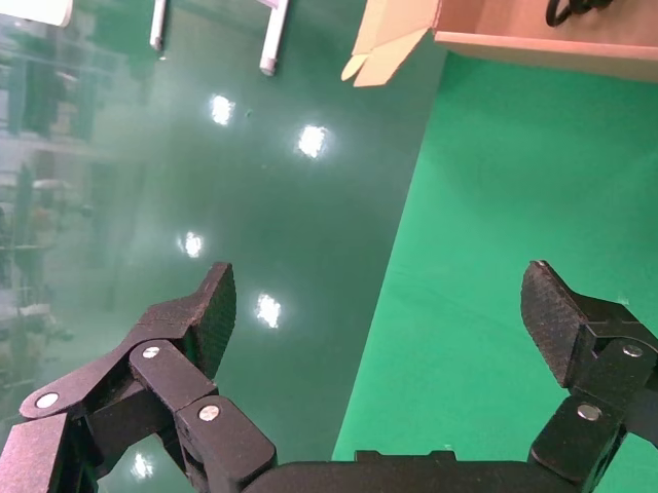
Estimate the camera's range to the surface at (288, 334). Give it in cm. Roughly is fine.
It's about 155 cm away.
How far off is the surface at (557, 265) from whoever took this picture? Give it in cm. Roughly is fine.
I'd estimate 31 cm.
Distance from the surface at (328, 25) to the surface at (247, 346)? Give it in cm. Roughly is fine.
About 114 cm apart.
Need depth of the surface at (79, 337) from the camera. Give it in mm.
Roughly 2672 mm.
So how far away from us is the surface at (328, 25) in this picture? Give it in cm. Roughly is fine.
Somewhere near 136 cm.
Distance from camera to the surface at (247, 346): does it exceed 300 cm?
Nope
